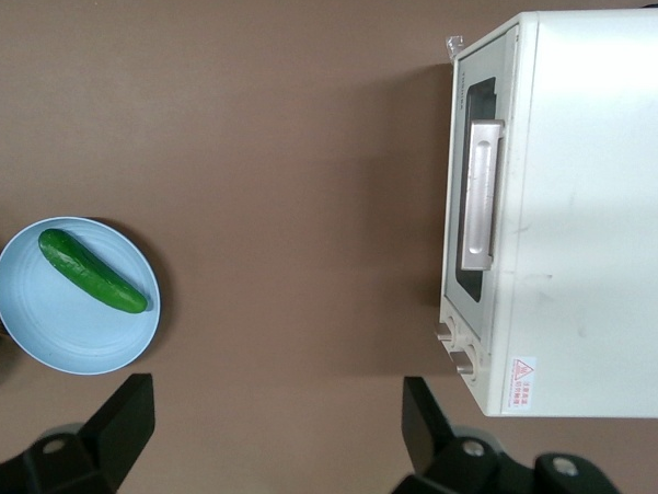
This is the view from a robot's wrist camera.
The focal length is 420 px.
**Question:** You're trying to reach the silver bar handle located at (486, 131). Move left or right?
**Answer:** right

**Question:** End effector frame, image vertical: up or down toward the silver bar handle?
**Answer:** up

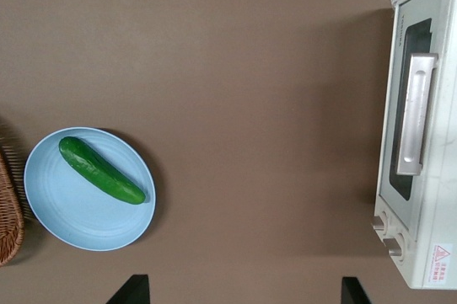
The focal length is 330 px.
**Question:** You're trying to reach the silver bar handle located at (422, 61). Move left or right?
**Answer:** right

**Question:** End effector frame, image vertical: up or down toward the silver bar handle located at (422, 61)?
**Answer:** up

